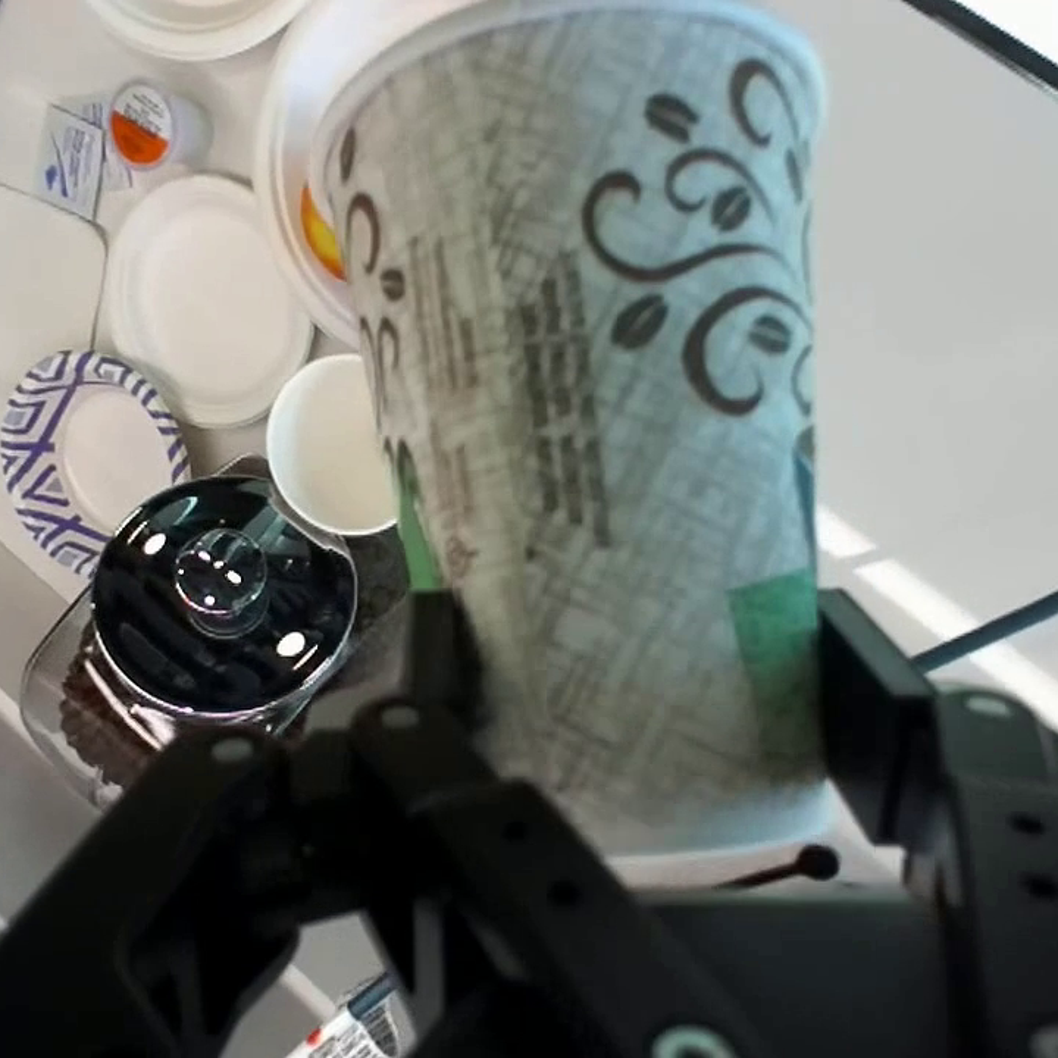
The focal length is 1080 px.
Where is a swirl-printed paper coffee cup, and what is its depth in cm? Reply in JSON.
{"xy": [569, 144], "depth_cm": 13.7}
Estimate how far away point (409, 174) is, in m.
0.145
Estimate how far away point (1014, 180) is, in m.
0.487
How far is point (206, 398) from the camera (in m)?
0.674
